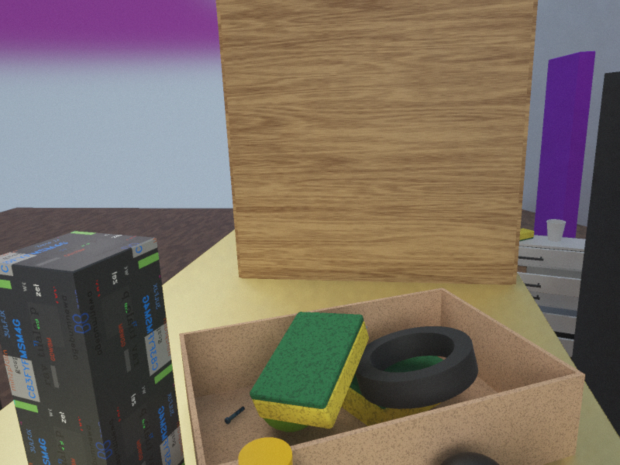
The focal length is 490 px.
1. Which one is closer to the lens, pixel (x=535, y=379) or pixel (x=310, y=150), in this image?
Pixel (x=535, y=379)
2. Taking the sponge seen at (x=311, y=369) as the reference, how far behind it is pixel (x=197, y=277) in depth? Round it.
About 47 cm
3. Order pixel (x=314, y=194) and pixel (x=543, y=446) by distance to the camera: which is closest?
Pixel (x=543, y=446)
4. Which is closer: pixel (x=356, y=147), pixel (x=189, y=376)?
Pixel (x=189, y=376)
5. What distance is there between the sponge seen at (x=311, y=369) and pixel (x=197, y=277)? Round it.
About 51 cm
